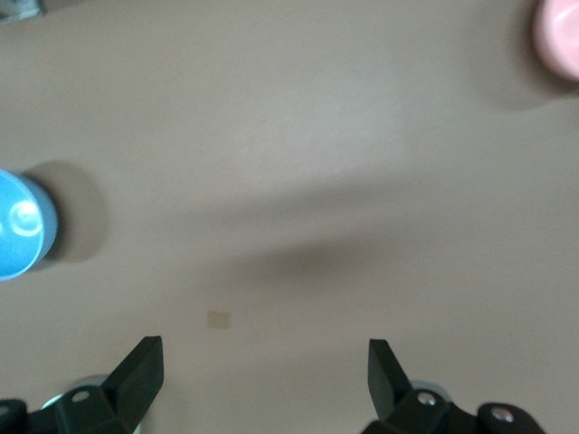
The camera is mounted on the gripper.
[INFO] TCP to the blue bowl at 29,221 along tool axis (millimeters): 295
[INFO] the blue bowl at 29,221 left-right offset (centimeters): left: 32.8
